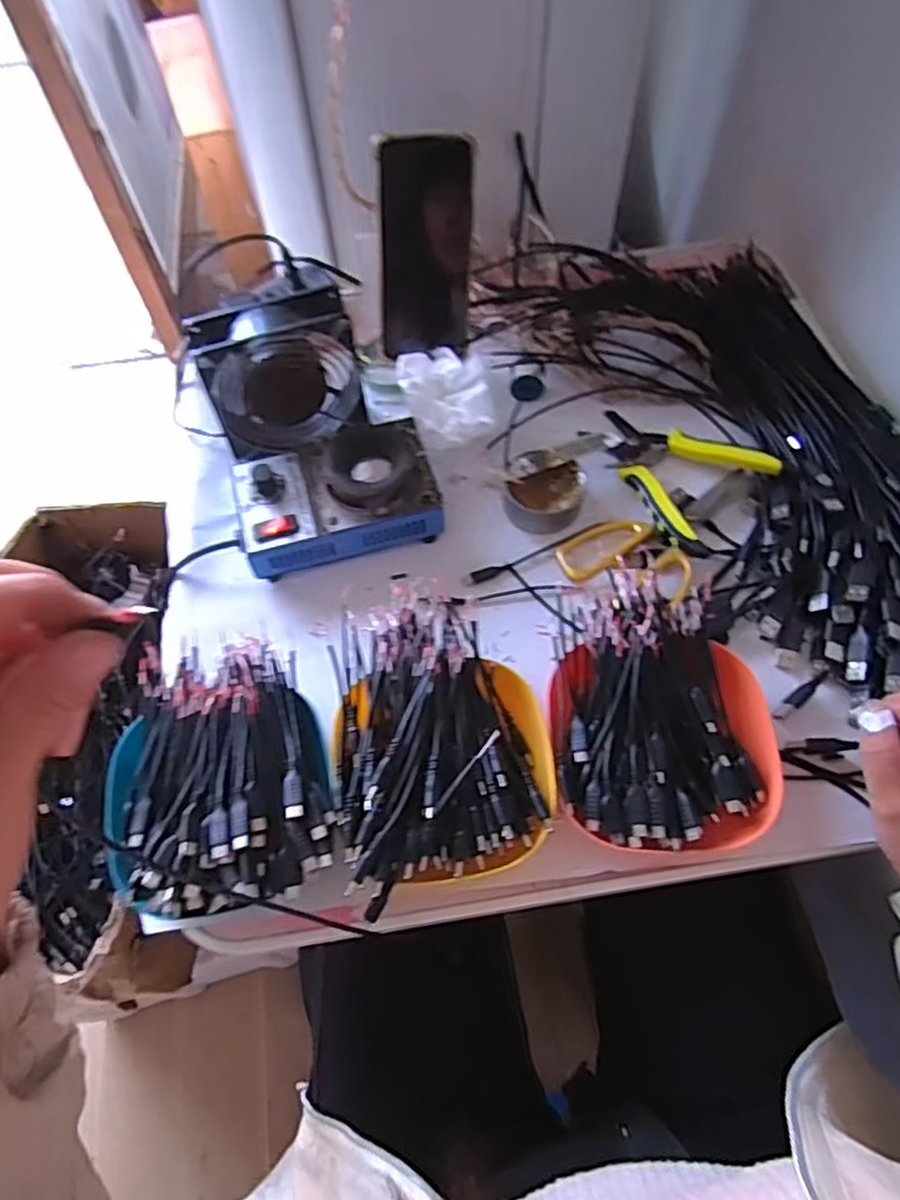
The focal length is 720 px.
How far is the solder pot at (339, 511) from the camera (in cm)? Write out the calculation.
Edge pixels: (239, 534), (438, 484)
Physical size across the view ≈ 15.7 cm
Size in the image = √((438 − 239)² + (534 − 484)²) = 205 px
Distance from the camera = focal length × physical size / size in the image = 720 × 15.7 / 205 = 55.1 cm
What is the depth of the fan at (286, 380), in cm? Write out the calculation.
Edge pixels: (201, 385), (353, 332)
Physical size across the view ≈ 12.8 cm
Size in the image = √((353 − 201)² + (385 − 332)²) = 161 px
Distance from the camera = focal length × physical size / size in the image = 720 × 12.8 / 161 = 57.2 cm
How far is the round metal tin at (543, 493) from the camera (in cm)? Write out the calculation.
Edge pixels: (543, 451), (543, 535)
Physical size across the view ≈ 6.6 cm
Size in the image = 535 − 451 = 84 px
Distance from the camera = focal length × physical size / size in the image = 720 × 6.6 / 84 = 56.6 cm
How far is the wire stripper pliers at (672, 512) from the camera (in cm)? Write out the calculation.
Edge pixels: (609, 421), (783, 468)
Physical size across the view ≈ 14.3 cm
Size in the image = √((783 − 609)² + (468 − 421)²) = 180 px
Distance from the camera = focal length × physical size / size in the image = 720 × 14.3 / 180 = 57.2 cm
